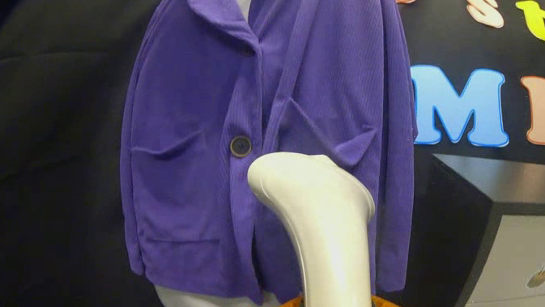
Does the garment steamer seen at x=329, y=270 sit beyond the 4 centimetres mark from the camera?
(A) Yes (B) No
A
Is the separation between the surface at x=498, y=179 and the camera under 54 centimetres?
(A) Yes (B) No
A
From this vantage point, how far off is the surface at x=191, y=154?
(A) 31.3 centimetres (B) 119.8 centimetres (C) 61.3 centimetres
A
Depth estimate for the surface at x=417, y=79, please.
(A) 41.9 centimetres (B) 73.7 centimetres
B
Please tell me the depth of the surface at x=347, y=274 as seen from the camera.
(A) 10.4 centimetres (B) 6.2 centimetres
A
